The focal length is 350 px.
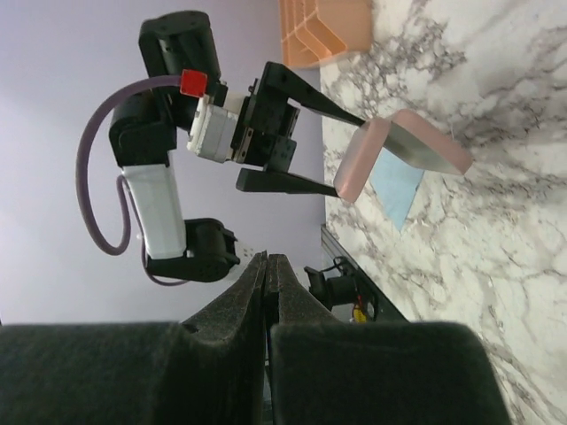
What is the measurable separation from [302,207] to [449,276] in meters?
0.60

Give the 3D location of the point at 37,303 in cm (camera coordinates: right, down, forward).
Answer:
(-68.6, 24.7, 95.5)

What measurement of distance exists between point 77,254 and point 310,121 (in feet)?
2.36

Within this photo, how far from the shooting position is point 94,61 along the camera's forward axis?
80.2 centimetres

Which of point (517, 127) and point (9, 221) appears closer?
point (517, 127)

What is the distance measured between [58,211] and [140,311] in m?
0.35

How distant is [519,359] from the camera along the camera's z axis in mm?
334

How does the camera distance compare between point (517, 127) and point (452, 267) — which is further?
point (452, 267)

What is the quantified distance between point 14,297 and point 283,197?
2.577 feet

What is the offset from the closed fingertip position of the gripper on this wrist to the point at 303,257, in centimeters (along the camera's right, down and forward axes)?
(6.2, 11.2, 90.5)

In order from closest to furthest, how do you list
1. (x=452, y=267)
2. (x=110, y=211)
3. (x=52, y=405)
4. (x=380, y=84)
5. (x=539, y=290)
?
(x=52, y=405)
(x=539, y=290)
(x=452, y=267)
(x=380, y=84)
(x=110, y=211)

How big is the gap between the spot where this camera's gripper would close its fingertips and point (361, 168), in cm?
14.2

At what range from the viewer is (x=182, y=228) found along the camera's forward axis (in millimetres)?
497

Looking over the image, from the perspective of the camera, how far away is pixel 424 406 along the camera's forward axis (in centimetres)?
2.9

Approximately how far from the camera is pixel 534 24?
0.909 ft

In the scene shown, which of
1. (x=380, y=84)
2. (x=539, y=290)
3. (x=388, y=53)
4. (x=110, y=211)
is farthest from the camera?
(x=110, y=211)

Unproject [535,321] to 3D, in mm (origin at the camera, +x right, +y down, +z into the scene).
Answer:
(225, 97, 310)

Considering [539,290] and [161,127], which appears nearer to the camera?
[539,290]

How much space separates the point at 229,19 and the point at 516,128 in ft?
2.40

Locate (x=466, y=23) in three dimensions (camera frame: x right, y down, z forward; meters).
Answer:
(0.184, -0.193, 0.349)

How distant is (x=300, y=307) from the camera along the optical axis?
0.282ft

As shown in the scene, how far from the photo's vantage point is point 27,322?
968mm

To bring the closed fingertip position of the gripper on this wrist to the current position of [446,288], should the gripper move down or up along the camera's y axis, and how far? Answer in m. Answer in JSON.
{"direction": "down", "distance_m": 0.076}

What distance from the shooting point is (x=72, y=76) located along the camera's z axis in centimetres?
80.3

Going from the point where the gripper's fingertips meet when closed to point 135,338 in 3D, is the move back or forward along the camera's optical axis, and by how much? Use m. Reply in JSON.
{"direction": "back", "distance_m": 0.116}

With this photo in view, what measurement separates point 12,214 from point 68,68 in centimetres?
39.7

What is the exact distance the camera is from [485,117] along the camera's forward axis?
342 millimetres
